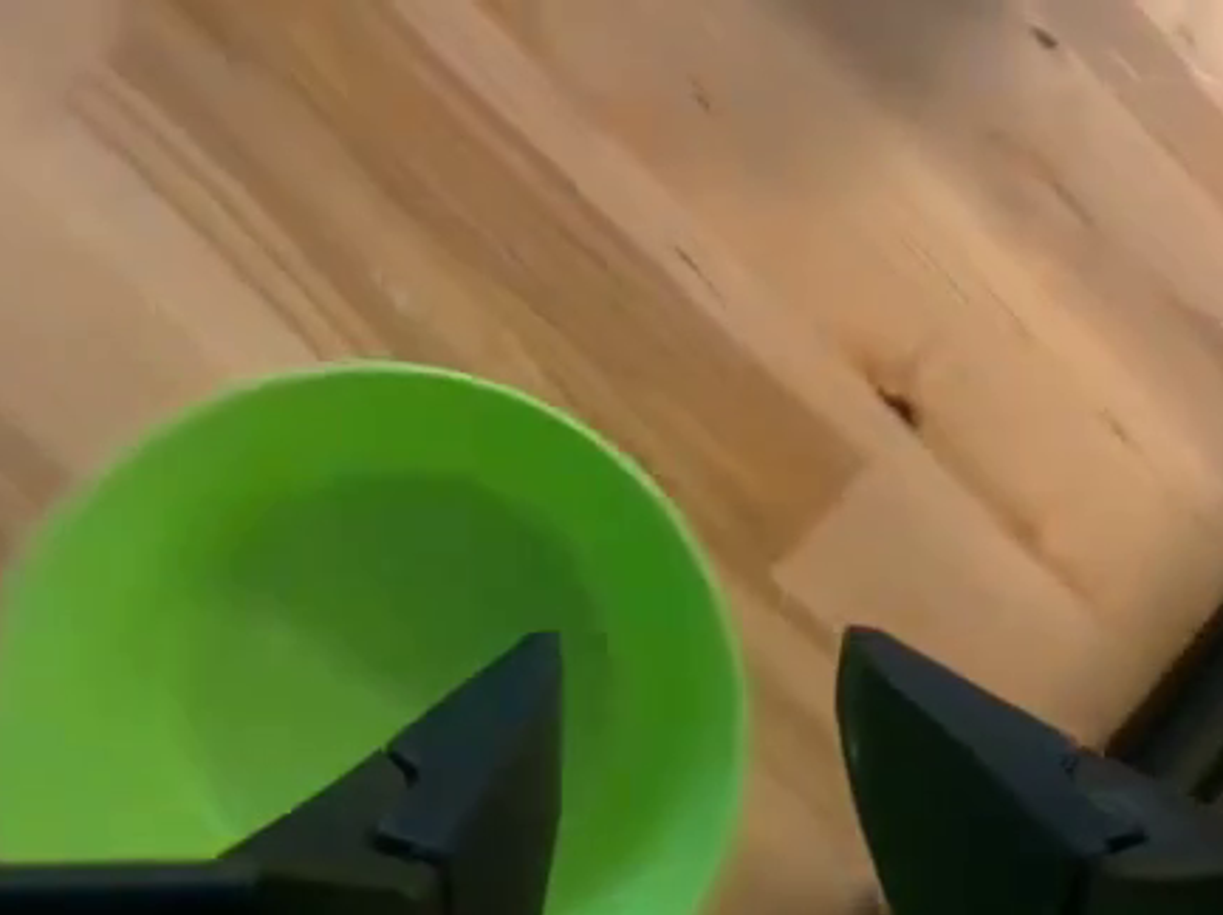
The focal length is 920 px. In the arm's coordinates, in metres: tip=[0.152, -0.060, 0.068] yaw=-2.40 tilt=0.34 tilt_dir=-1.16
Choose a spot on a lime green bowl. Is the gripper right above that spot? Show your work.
Lime green bowl: at (343, 662)
Spot straight below the gripper: (634, 592)
Offset right in the picture ≈ -0.058 m
Offset up in the picture ≈ -0.015 m
Picture right, in the arm's axes = (cos(yaw), sin(yaw)) = (cos(-2.40), sin(-2.40)) = (-0.737, -0.675)
Picture up, in the arm's axes = (-sin(yaw), cos(yaw)) = (0.675, -0.737)
Move = offset right * picture right + offset up * picture up = -0.058 * (-0.737, -0.675) + (-0.015) * (0.675, -0.737) = (0.033, 0.050) m
Target = tip + move = (0.152, -0.060) + (0.033, 0.050) = (0.185, -0.010) m
Length of the move = sqrt(0.033^2 + 0.050^2) = 0.060 m
Lined up (within 0.02 m)? 0.060 >= 0.02, so no
